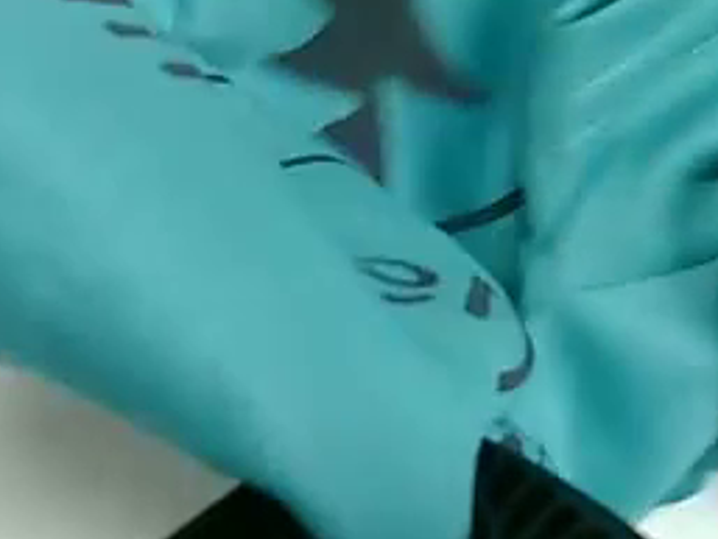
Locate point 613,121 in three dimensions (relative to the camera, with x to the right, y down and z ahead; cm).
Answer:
(3.9, -2.3, 19.2)

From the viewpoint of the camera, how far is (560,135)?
0.632 ft

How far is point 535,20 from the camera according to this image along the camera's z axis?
193mm

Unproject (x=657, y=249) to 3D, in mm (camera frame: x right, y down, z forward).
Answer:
(47, -3, 197)

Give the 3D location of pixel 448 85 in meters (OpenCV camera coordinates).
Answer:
(0.014, -0.029, 0.196)

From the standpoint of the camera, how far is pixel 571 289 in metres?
0.20

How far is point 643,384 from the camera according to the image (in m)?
0.20

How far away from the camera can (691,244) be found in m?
0.20

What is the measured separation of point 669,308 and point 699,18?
4.6cm

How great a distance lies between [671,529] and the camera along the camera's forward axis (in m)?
0.23

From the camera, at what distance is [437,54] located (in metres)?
0.20

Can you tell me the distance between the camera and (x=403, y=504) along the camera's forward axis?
0.12 m

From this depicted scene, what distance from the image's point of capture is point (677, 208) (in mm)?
195
